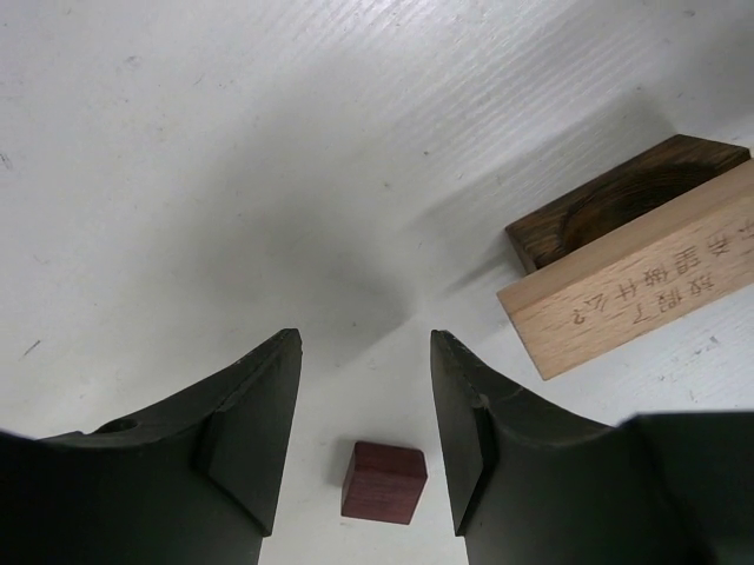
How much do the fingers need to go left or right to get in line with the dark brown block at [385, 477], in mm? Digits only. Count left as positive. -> -8
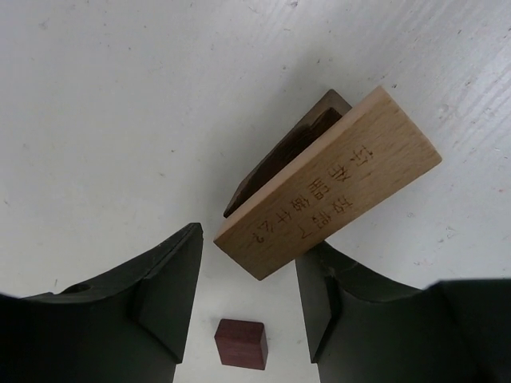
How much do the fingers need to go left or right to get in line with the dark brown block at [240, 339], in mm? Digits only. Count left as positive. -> 5
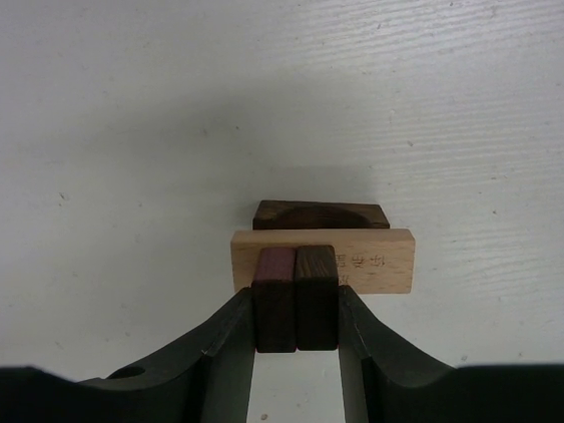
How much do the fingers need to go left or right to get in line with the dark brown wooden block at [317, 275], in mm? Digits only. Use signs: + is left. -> -7
